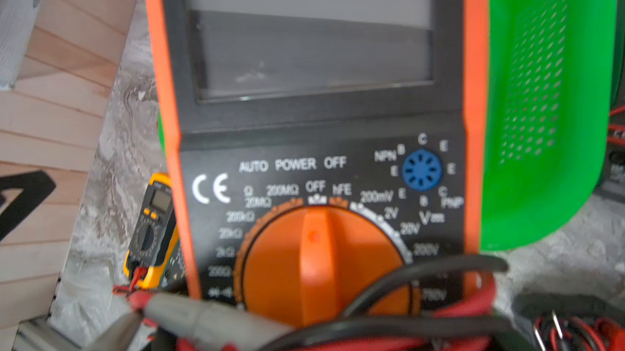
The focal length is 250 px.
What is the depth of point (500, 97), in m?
0.240
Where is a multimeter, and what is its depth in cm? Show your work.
Position in the image: (320, 41)
Opposite edges: (164, 131), (484, 131)
Apparent size = 484 − 164 = 320 px
Actual size ≈ 8.6 cm
Depth = focal length × actual size / apparent size = 250 × 8.6 / 320 = 6.7 cm
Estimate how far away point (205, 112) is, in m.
0.069
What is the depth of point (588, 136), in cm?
13.8
